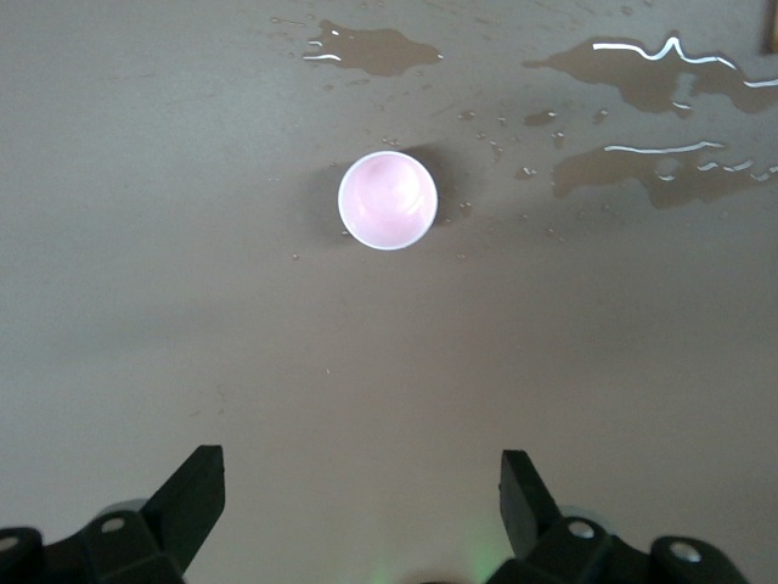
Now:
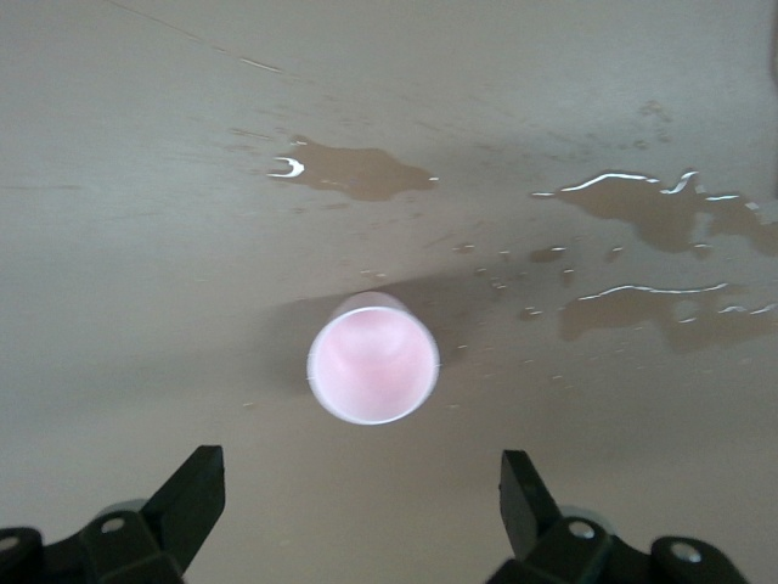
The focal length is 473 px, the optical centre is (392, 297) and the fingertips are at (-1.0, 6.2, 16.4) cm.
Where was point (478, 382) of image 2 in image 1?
[481, 235]
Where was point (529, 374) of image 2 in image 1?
[525, 228]
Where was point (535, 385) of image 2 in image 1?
[531, 237]
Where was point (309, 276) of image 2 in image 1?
[339, 145]
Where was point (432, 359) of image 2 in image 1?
[439, 212]
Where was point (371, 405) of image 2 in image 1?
[388, 240]
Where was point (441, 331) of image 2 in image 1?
[448, 190]
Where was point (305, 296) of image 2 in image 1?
[336, 162]
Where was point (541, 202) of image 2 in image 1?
[534, 70]
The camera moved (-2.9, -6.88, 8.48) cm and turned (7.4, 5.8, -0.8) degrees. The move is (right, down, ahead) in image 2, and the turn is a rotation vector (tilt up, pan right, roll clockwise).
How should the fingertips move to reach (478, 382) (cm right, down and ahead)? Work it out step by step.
Match in image 1: (481, 235)
Lens distortion: small
Corrected for the turn = (481, 235) rotated by (-7.4, -5.8, 0.8) degrees = (432, 298)
Parallax in y = 298 - 382 = -84 px
Pixels from centre = 298 - 297 = 1 px
Depth = (focal length * move down - pixels from centre * move ahead) / parallax = (473 * (-6.88) - 1 * 8.48) / (-84) = (-3254.24 - 8.48) / (-84) = -3262.72 / (-84) = 38.8 cm
Right of the camera = (x - centre x) * depth / focal length = (478 - 392) * 38.8 / 473 = 7.1 cm
Down from the camera = (y - centre y) * depth / focal length = (382 - 297) * 38.8 / 473 = 7.0 cm
From the fingertips = (right, down, depth) - fingertips = (7.1, 7.0, 38.8) - (-1.0, 6.2, 16.4) = (8.1, 0.8, 22.4) cm
If I closed now, would that point be between the fingertips? no
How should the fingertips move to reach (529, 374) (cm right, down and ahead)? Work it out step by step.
Match in image 1: (525, 228)
Lens distortion: small
Corrected for the turn = (525, 228) rotated by (-7.4, -5.8, 0.8) degrees = (474, 292)
Parallax in y = 292 - 374 = -82 px
Pixels from centre = 292 - 297 = -5 px
Depth = (focal length * move down - pixels from centre * move ahead) / parallax = (473 * (-6.88) - (-5) * 8.48) / (-82) = (-3254.24 - (-42.4)) / (-82) = -3211.84 / (-82) = 39.2 cm
Right of the camera = (x - centre x) * depth / focal length = (529 - 392) * 39.2 / 473 = 11.4 cm
Down from the camera = (y - centre y) * depth / focal length = (374 - 297) * 39.2 / 473 = 6.4 cm
From the fingertips = (right, down, depth) - fingertips = (11.4, 6.4, 39.2) - (-1.0, 6.2, 16.4) = (12.4, 0.2, 22.8) cm
If I closed now, would that point be between the fingertips? no
